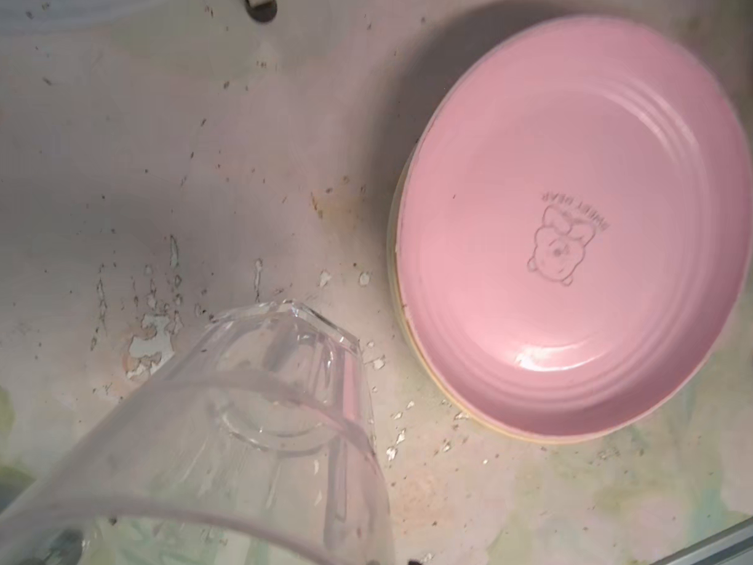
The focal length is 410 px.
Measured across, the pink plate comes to 200 mm.
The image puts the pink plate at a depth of 239 mm.
